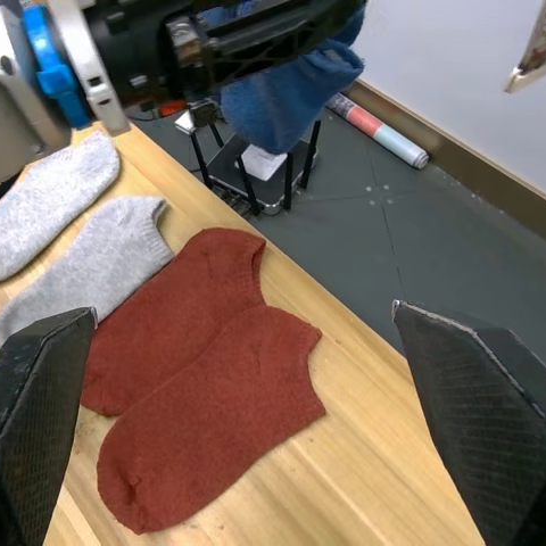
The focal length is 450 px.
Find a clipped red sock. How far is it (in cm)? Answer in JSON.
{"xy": [157, 332], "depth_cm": 34.2}
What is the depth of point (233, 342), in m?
0.329
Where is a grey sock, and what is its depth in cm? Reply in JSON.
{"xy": [120, 249], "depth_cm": 38.0}
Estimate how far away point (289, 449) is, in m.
0.296
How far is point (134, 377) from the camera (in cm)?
32.6
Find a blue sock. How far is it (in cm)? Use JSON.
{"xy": [271, 107], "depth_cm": 23.8}
